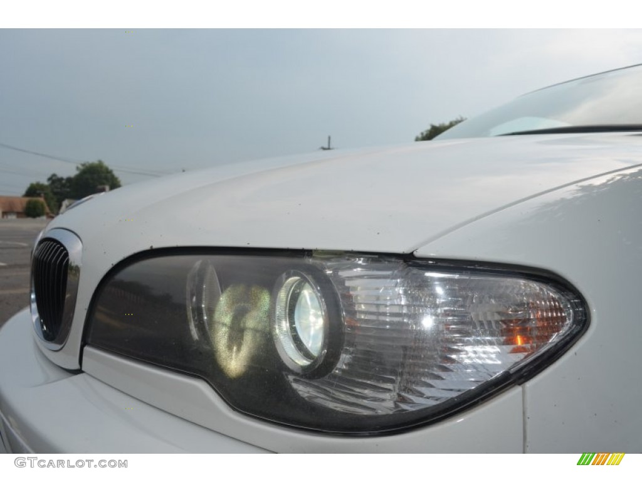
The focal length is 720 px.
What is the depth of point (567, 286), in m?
0.747
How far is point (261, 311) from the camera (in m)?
0.801
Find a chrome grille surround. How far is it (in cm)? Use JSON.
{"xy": [54, 285], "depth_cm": 104.0}
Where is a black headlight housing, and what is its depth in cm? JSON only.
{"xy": [336, 330], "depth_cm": 75.8}
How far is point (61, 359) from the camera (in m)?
0.988
